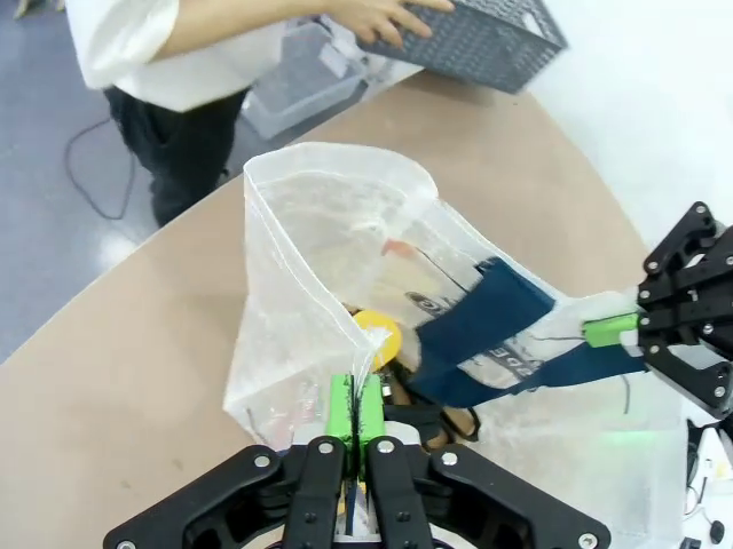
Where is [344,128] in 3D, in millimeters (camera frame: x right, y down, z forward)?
(-19, -201, 514)

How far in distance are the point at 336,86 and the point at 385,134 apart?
1094 millimetres

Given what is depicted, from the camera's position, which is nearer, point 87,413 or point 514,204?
point 87,413

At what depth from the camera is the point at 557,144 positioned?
26.86 inches

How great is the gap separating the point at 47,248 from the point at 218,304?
1.09 metres

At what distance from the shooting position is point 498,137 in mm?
622

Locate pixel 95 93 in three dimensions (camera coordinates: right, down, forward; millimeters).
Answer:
(-1010, -732, 1252)

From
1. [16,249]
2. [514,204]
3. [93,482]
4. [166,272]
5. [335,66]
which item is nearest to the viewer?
[93,482]

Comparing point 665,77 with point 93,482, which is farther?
point 665,77

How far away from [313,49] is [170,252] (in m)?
1.52

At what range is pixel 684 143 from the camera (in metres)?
0.71

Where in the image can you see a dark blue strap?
[493,326]

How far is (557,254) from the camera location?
0.59m

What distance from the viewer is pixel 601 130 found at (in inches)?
34.53

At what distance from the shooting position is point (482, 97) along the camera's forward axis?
640 millimetres

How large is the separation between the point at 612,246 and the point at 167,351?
0.71m

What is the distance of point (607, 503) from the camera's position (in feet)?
0.96

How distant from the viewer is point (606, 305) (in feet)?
0.72
